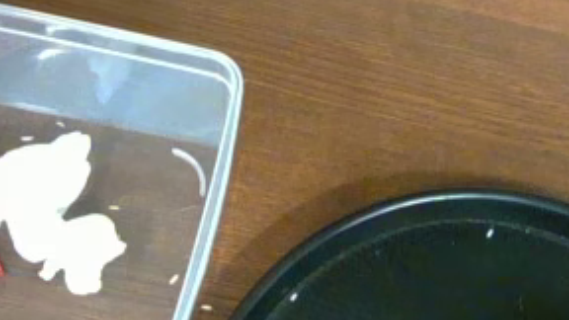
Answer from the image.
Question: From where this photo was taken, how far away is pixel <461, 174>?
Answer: 43.4 centimetres

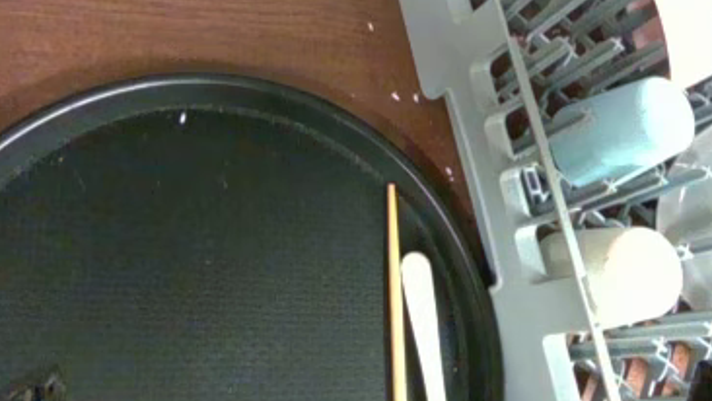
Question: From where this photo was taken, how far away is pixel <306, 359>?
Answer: 40.0 centimetres

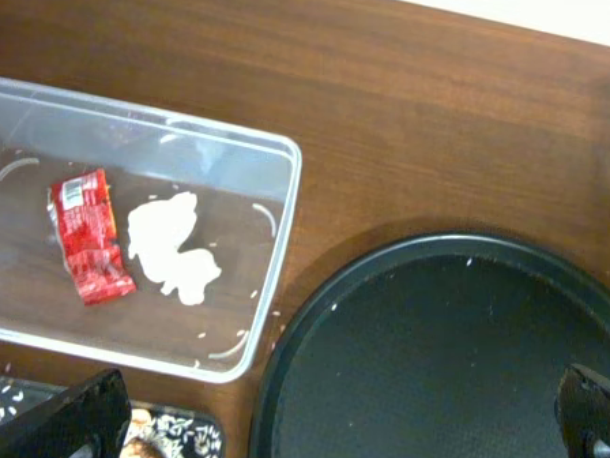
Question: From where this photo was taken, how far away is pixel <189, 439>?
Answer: 35.4 centimetres

